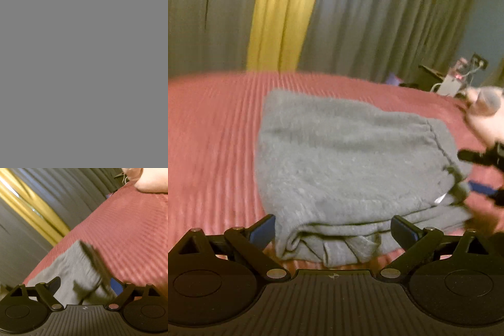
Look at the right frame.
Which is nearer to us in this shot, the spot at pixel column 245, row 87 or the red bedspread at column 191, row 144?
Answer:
The red bedspread at column 191, row 144
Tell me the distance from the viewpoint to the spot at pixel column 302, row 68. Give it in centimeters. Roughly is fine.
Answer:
113 centimeters
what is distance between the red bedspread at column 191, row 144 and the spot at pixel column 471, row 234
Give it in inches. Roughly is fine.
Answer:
13 inches
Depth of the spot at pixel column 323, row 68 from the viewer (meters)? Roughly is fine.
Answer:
1.18 meters
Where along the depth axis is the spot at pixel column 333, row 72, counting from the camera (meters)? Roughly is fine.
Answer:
1.23 meters
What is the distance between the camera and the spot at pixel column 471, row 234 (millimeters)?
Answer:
76 millimeters
